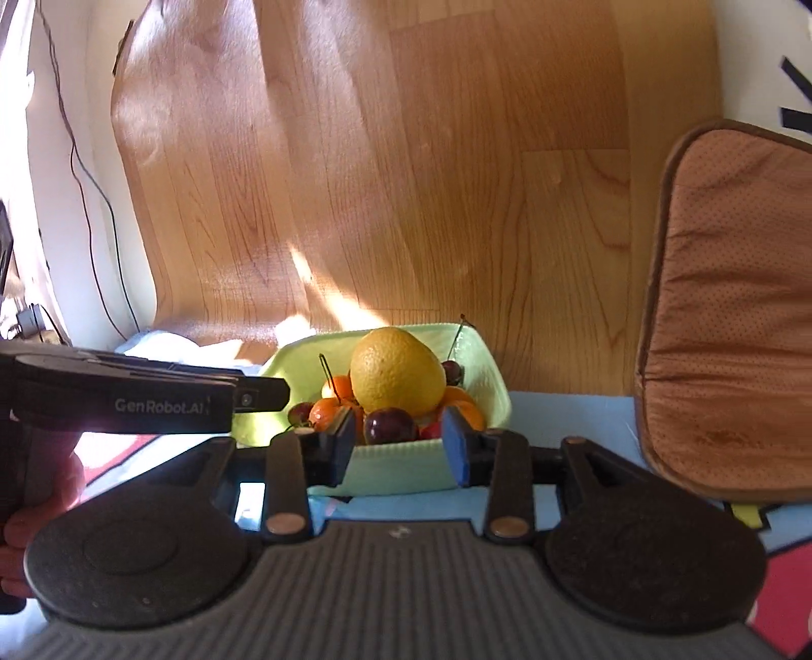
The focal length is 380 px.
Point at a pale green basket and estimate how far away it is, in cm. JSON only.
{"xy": [407, 466], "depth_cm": 19.5}
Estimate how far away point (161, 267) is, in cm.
53.2
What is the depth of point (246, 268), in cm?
45.2
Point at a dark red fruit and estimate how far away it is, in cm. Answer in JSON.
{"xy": [387, 425], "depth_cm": 19.9}
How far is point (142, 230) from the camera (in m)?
0.52
